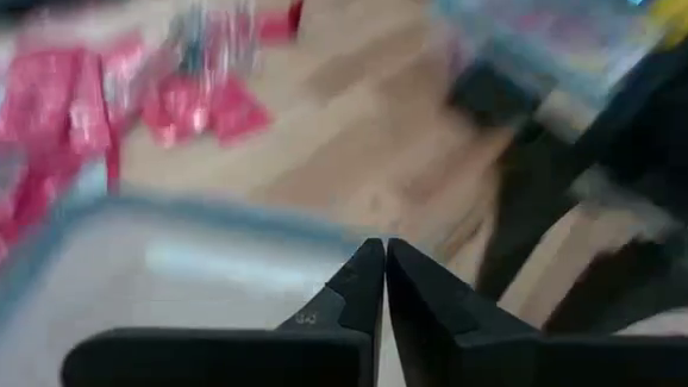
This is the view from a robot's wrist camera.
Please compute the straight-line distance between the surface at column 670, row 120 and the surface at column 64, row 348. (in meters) about 0.31m
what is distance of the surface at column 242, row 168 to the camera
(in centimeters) about 30cm
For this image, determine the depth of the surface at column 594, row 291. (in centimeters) about 18cm
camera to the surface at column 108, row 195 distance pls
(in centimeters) about 27cm
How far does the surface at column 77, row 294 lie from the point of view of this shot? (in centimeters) about 22cm
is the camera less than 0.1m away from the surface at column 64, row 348 no
